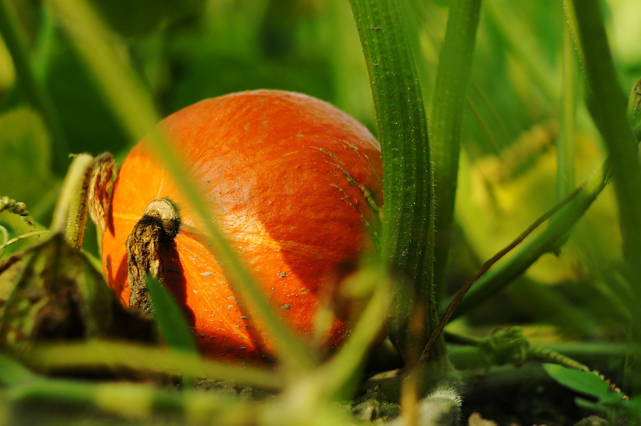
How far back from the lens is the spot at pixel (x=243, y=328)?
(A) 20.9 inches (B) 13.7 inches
A
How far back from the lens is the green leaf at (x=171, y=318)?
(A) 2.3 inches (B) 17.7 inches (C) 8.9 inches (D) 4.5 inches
B
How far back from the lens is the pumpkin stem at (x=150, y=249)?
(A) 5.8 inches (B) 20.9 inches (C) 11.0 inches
B
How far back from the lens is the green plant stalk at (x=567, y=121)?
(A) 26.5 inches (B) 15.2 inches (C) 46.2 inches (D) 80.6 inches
A
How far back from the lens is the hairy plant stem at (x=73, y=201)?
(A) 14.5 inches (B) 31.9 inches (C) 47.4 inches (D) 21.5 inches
D
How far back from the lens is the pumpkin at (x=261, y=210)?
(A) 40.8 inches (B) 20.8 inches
B
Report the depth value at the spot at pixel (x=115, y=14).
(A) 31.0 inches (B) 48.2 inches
A
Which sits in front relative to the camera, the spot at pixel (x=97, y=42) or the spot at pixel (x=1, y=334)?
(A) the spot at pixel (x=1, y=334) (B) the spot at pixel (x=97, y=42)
B
